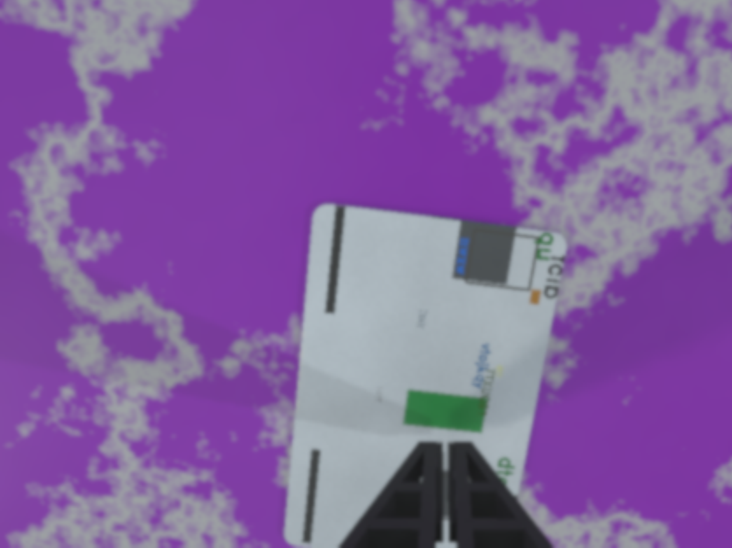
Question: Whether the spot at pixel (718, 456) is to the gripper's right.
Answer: yes

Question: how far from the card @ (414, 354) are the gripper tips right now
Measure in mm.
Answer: It's 23mm.

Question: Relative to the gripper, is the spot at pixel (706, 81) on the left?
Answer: no

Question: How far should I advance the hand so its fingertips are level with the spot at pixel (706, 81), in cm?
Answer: Roughly 0.5cm.

